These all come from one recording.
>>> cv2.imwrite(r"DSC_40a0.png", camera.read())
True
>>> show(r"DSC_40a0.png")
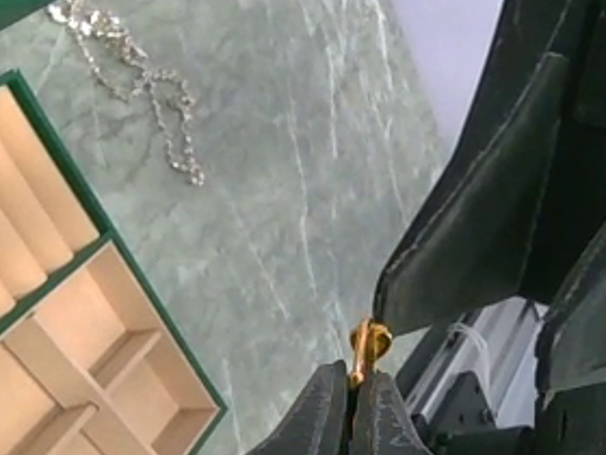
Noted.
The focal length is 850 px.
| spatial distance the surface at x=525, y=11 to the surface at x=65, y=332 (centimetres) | 20 |
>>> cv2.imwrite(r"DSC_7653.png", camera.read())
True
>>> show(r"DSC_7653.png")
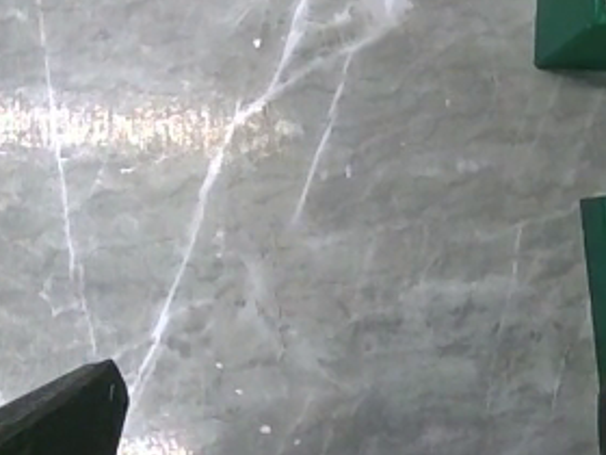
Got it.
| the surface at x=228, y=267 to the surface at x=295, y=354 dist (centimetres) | 4 |
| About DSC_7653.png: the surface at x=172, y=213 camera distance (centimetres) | 28 |
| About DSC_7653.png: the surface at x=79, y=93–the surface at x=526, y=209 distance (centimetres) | 15 |
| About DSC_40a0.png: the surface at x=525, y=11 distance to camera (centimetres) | 22 |
